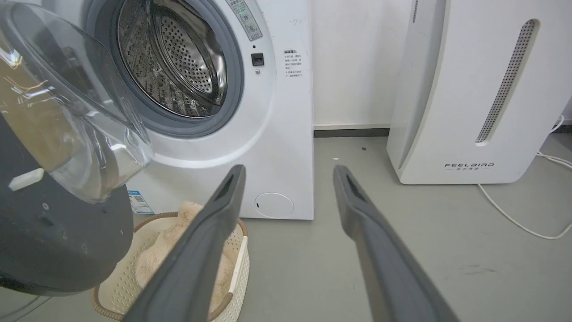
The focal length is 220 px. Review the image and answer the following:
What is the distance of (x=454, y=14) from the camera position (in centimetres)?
43.3

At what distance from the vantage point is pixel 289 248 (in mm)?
615

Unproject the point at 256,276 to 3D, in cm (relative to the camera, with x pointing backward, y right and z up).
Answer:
(-55.9, -7.2, -30.4)

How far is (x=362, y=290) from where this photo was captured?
494 mm

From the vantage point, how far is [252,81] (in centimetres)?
43.6

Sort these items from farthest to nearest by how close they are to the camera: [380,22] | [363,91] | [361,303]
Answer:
[363,91] → [380,22] → [361,303]

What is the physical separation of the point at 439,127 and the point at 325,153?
445mm

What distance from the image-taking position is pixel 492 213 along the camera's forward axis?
0.622m

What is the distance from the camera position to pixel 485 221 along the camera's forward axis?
60.9 cm

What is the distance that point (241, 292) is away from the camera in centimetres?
45.1

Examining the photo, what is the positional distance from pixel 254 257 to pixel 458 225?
58.7cm

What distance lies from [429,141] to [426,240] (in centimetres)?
27.6

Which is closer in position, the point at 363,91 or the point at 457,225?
the point at 457,225

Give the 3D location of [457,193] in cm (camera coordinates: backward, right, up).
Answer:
(-70.0, 56.3, -11.6)

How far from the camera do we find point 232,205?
3.44 inches

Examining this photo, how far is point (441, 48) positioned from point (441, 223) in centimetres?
46.9

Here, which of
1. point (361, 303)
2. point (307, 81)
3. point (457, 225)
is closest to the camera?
point (307, 81)

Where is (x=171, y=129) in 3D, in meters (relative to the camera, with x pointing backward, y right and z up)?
(-0.534, -0.278, 0.071)

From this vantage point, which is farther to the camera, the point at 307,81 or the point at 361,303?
the point at 361,303

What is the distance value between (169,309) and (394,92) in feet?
3.280

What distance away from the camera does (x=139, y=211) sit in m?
0.722

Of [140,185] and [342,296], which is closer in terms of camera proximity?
[342,296]

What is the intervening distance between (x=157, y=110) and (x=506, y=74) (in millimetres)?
847
